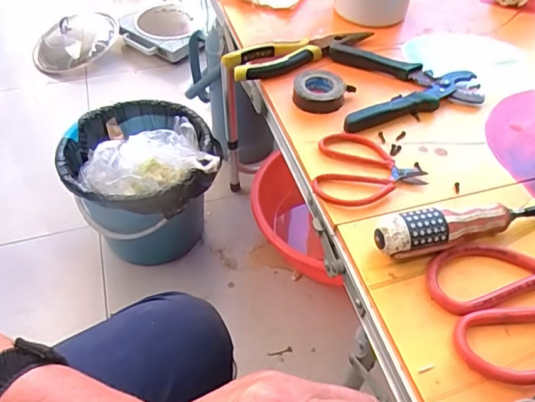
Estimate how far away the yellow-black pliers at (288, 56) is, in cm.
55.4
